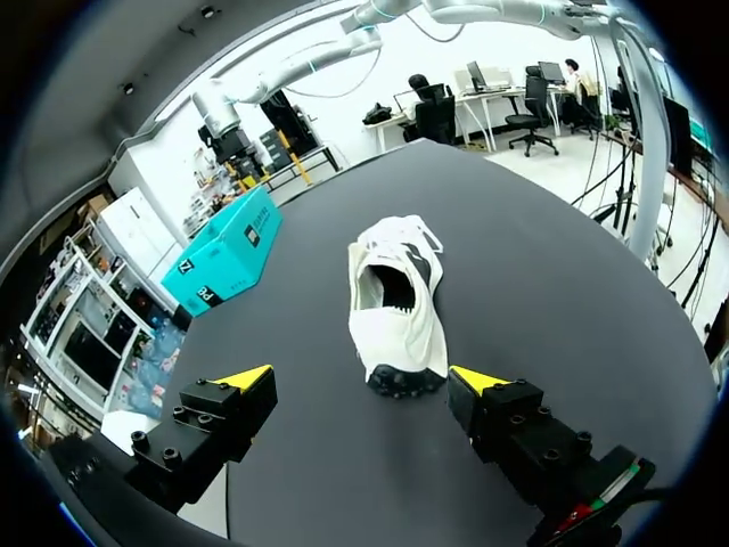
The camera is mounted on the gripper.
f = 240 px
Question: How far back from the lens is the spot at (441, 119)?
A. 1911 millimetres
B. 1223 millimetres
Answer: A.

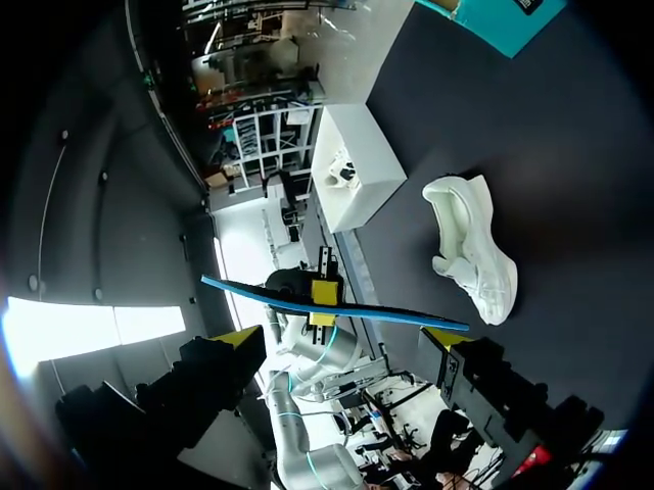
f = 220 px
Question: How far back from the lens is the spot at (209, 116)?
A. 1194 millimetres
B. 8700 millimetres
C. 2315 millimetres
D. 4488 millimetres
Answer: C.

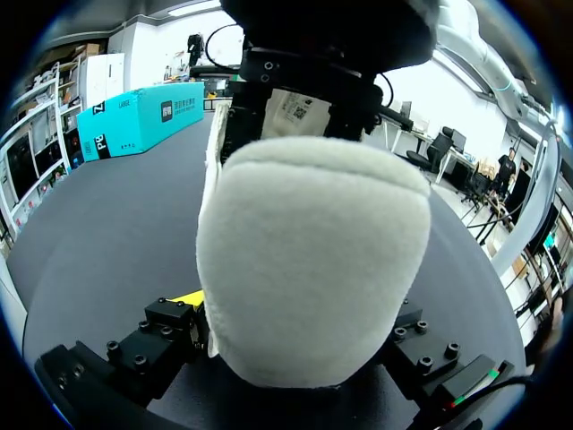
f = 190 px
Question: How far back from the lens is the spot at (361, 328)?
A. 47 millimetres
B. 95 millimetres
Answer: A.

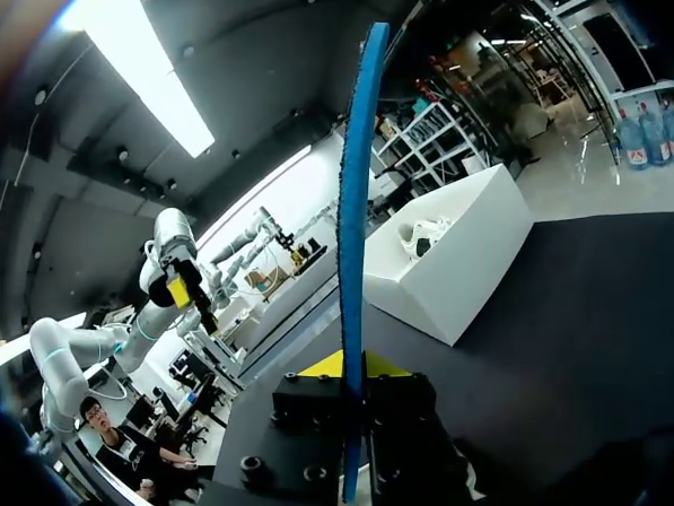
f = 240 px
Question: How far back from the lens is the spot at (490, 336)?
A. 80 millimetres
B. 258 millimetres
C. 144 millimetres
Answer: B.

